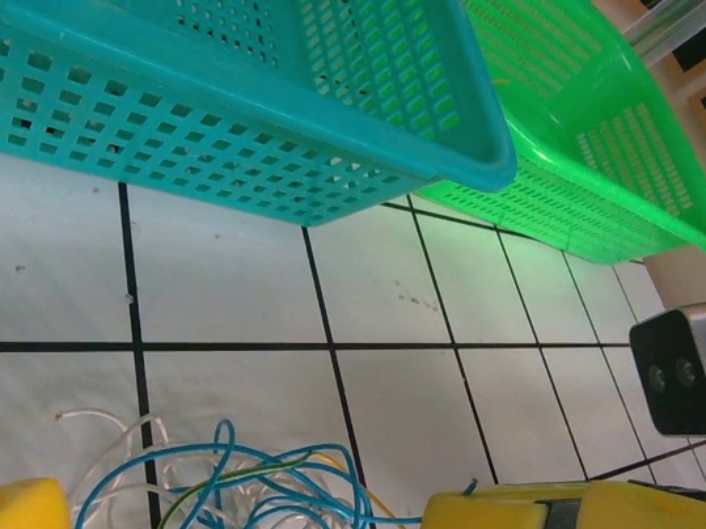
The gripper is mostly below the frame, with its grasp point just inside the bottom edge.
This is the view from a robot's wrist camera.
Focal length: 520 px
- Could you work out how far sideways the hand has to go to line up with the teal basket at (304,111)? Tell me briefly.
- My estimate is 0.5 cm left.
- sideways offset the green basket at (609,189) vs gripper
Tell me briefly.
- Around 18.0 cm right.
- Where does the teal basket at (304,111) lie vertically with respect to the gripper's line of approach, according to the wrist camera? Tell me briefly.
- You need 5.9 cm up.
